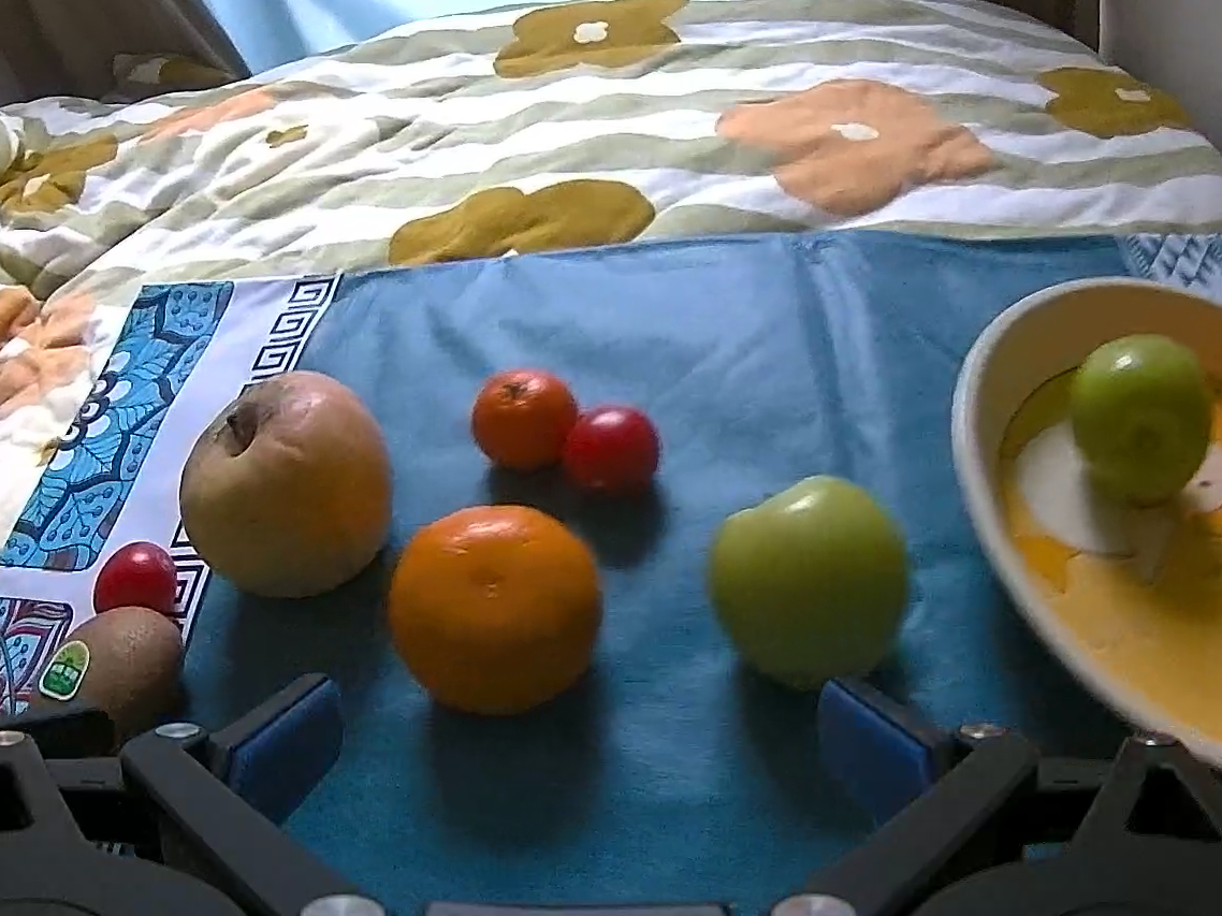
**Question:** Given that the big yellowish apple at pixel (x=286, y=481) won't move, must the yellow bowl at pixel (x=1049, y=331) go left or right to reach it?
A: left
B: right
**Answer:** A

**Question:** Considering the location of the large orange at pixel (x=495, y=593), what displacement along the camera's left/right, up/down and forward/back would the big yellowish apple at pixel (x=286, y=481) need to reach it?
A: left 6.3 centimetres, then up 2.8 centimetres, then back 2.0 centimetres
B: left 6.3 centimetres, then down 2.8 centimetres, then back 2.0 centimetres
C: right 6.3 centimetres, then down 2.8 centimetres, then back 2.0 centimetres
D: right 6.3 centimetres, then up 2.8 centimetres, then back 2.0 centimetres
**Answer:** C

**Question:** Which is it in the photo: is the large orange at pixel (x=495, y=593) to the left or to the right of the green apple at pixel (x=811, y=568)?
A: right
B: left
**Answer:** B

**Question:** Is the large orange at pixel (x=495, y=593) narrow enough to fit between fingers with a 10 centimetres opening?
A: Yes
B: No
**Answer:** A

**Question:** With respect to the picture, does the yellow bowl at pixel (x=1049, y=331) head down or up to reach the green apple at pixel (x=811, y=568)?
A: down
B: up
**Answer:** A

